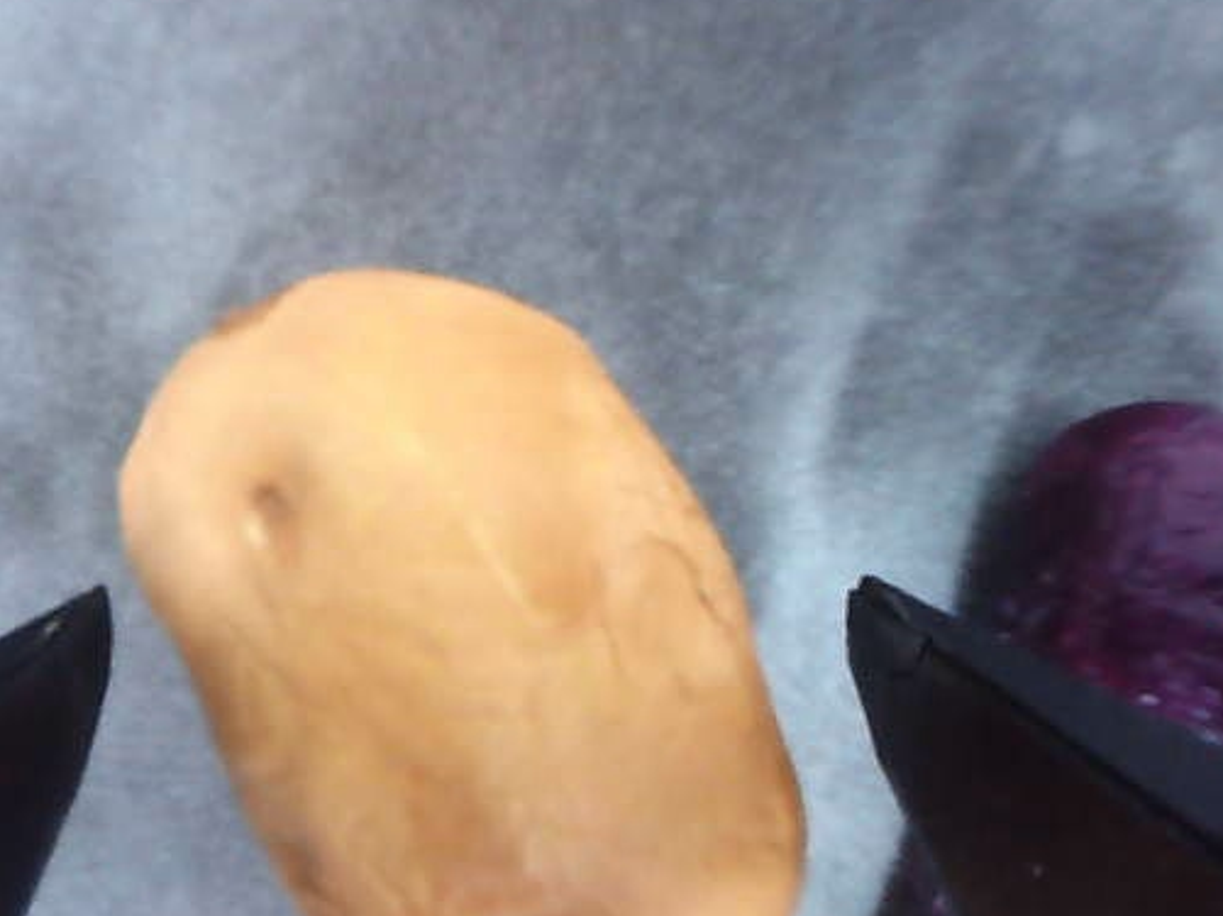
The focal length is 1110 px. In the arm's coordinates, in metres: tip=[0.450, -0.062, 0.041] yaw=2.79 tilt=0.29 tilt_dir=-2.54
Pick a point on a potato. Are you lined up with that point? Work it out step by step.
Potato: at (445, 589)
Spot straight below the gripper: (481, 619)
Gap right in the image ≈ -0.008 m
Gap up in the image ≈ 0.012 m
Image right, in the arm's axes = (cos(yaw), sin(yaw)) = (cos(2.79), sin(2.79)) = (-0.939, 0.344)
Image up, in the arm's axes = (-sin(yaw), cos(yaw)) = (-0.344, -0.939)
Move = gap right × image right + gap up × image up = -0.008 × (-0.939, 0.344) + 0.012 × (-0.344, -0.939) = (0.003, -0.014) m
Goal = tip + move = (0.450, -0.062) + (0.003, -0.014) = (0.453, -0.076) m
Length of the move = √(0.003² + (-0.014)²) = 0.014 m
Lined up (within 0.02 m)? 0.014 < 0.02, so yes
